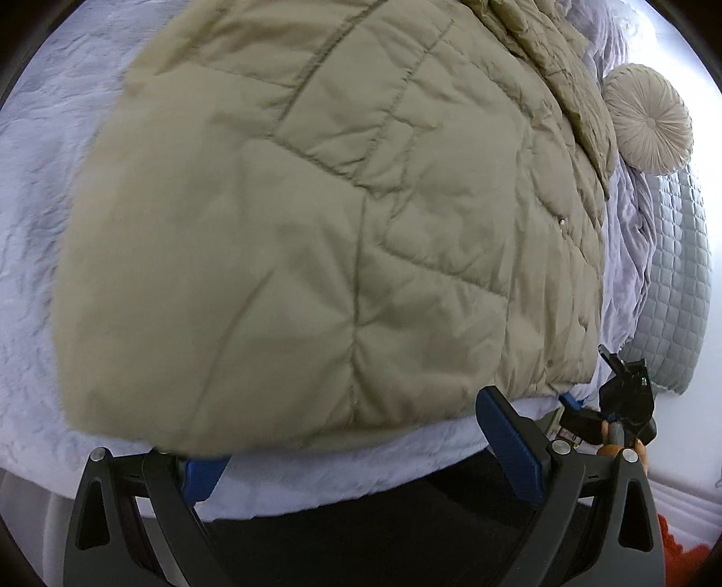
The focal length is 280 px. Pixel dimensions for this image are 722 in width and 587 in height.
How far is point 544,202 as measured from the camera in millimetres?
155

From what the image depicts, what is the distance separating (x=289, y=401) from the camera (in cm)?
9.3

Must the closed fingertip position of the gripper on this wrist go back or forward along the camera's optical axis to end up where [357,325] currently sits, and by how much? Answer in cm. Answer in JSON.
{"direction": "back", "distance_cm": 2.7}

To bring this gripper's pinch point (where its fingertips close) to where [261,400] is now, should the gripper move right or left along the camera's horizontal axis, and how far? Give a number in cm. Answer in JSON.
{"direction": "left", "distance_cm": 3.4}

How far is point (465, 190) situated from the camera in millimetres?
116

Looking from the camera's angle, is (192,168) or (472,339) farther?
(472,339)

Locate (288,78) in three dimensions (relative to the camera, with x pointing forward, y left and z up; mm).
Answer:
(73, 27, 83)

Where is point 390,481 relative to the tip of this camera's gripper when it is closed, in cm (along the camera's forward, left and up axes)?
(3.9, -2.0, -8.7)

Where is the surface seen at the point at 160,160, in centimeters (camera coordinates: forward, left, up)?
(5.7, 5.9, 4.3)

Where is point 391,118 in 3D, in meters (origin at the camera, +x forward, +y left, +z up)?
(0.094, -0.011, 0.076)

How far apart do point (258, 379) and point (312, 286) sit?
0.117 feet

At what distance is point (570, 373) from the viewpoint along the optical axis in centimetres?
24.1

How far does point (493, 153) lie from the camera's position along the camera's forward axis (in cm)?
12.1

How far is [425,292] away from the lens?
115mm

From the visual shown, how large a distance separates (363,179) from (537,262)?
0.13m

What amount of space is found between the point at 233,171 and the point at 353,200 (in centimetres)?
4.4

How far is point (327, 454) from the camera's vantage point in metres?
0.13

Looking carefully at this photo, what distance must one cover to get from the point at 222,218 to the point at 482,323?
4.99 inches

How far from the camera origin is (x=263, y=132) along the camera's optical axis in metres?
0.07

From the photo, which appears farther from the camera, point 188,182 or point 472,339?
point 472,339

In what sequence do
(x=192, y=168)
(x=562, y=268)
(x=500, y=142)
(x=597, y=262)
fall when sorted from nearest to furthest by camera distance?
1. (x=192, y=168)
2. (x=500, y=142)
3. (x=562, y=268)
4. (x=597, y=262)

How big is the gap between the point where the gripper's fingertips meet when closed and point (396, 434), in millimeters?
35

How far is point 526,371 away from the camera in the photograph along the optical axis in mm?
173

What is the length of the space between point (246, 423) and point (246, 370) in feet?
0.07

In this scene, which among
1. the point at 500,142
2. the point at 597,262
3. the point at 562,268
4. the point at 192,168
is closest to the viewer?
the point at 192,168

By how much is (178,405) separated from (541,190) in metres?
0.23

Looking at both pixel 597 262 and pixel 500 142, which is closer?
pixel 500 142
